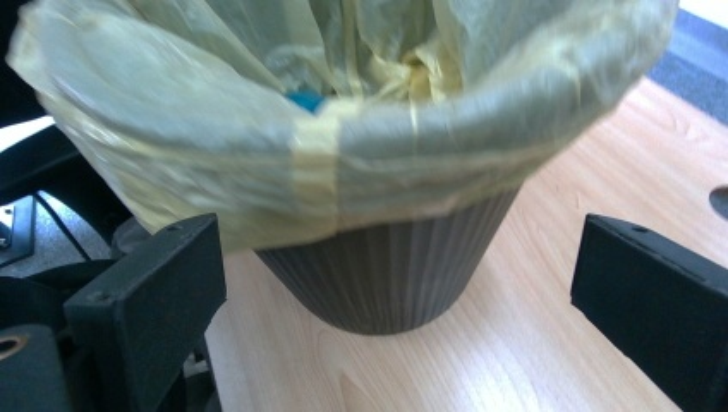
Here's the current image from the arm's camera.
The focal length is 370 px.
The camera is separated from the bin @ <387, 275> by 200 mm.
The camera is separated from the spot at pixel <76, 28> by 138 mm.
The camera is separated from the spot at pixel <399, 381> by 306 mm.
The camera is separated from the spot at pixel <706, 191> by 376 mm.
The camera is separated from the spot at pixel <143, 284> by 61 mm.
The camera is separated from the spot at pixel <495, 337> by 319 mm.
